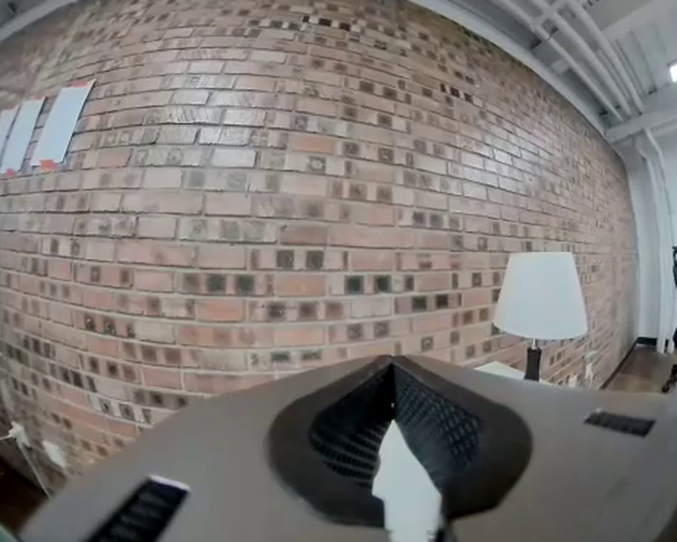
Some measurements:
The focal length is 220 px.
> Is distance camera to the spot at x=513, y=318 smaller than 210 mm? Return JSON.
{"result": false}
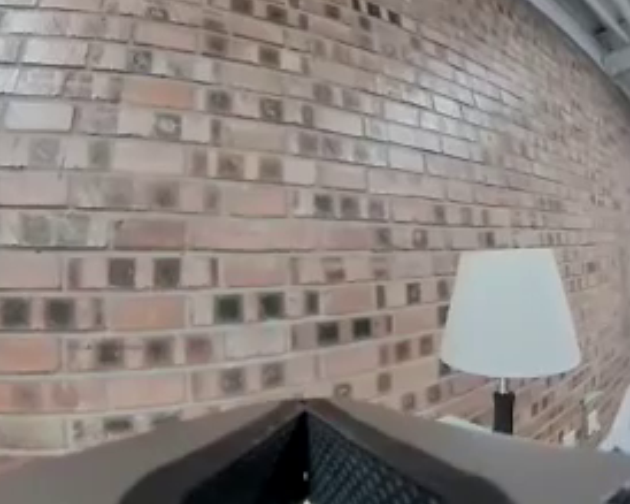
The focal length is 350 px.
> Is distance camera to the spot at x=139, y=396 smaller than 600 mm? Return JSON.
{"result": true}
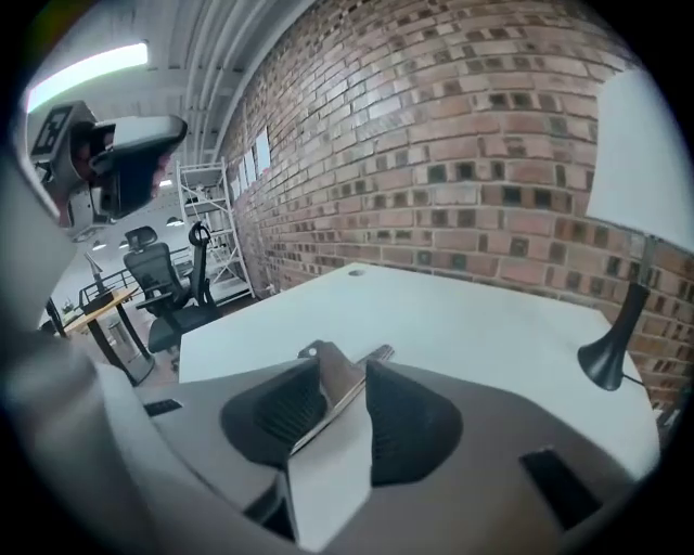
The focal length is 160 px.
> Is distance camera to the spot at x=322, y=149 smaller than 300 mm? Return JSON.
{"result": false}
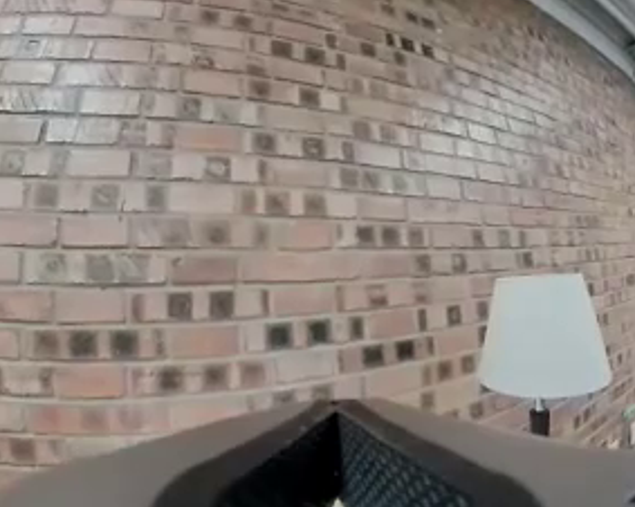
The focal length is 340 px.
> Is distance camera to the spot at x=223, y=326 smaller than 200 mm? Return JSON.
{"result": false}
